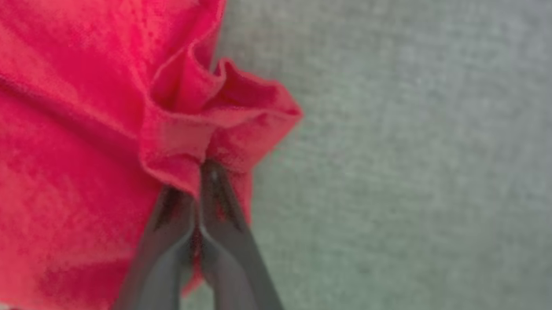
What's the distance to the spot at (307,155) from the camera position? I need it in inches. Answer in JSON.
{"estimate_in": 4.0}
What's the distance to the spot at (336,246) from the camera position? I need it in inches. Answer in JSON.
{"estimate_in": 4.3}
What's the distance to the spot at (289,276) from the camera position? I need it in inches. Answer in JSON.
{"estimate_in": 4.3}
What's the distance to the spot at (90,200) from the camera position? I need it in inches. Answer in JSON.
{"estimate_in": 3.5}
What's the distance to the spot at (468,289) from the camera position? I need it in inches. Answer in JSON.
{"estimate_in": 4.6}
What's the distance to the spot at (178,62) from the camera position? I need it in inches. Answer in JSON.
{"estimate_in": 3.3}
